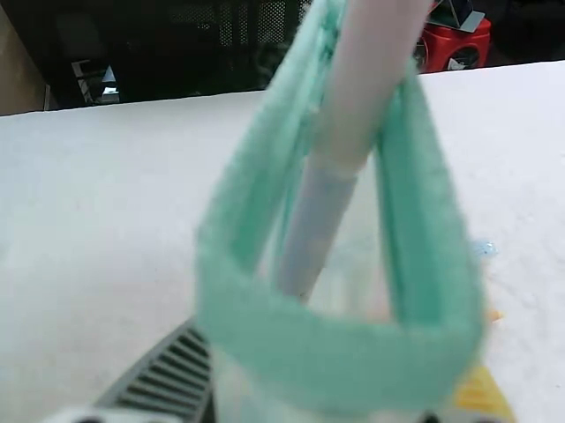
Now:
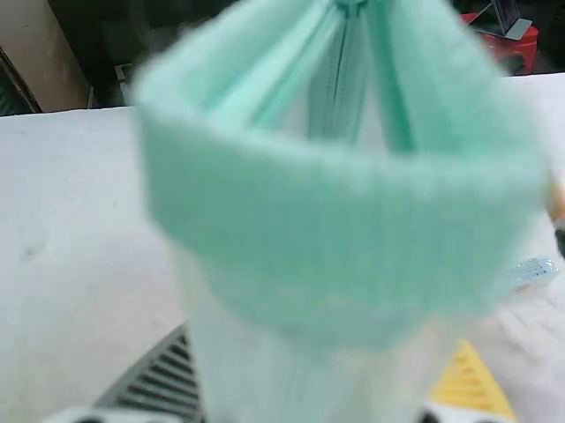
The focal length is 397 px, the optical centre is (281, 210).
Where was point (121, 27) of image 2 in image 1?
[77, 23]
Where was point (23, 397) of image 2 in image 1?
[1, 402]
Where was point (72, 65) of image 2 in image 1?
[27, 64]
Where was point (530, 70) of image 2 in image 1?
[484, 61]
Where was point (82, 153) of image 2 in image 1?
[44, 158]
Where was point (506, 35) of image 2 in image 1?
[460, 28]
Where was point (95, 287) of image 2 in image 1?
[66, 292]
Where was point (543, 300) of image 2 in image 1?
[489, 280]
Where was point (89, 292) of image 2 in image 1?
[60, 296]
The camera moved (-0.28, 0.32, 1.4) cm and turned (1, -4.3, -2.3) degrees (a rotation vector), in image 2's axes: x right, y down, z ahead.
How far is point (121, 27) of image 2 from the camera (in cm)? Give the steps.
Match in image 1: (77, 23)
Lens distortion: small
With the camera's turn undone = (77, 23) rotated by (-1, 4.3, 2.3) degrees = (122, 30)
Parallax in y = 30 - 27 = 3 px, too small to triangulate
Depth by eye ≈ 121.2 cm
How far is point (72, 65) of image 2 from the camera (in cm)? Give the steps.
Match in image 1: (27, 64)
Lens distortion: small
With the camera's turn undone = (27, 64) rotated by (-1, 4.3, 2.3) degrees = (74, 69)
Parallax in y = 69 - 65 = 4 px, too small to triangulate
Depth by eye ≈ 115.3 cm
